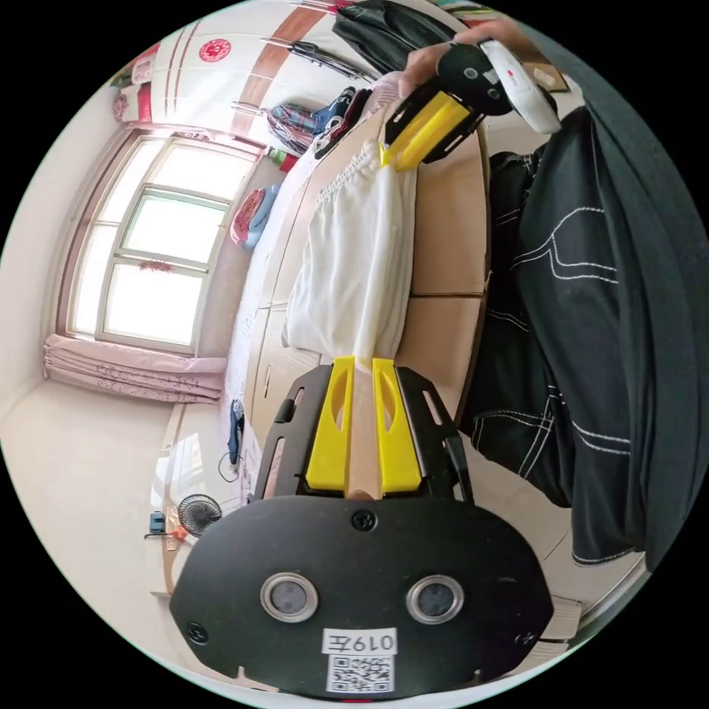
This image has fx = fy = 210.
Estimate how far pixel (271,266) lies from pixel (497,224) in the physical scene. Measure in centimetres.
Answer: Around 126.7 cm
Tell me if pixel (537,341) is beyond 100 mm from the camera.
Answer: Yes
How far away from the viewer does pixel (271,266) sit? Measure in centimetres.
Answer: Around 115.6 cm
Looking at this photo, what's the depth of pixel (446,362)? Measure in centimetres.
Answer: Around 25.4 cm
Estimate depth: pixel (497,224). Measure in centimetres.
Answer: Around 21.3 cm
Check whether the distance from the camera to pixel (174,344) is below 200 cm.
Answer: No
